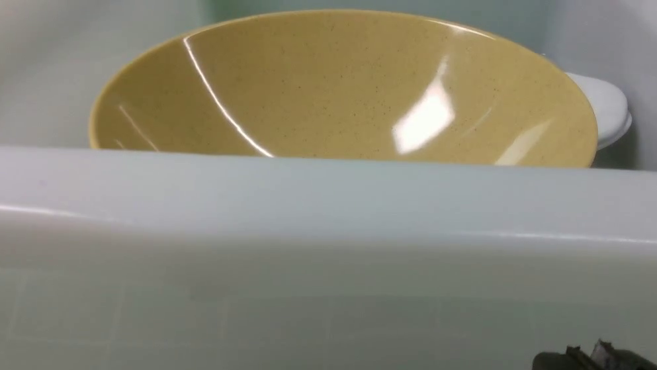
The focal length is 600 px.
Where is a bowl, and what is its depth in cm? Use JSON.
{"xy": [341, 92], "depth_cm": 35.3}
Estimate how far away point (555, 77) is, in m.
0.286
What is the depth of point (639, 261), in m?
0.126
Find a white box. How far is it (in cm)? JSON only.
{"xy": [354, 277], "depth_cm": 13.4}
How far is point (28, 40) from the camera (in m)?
0.276
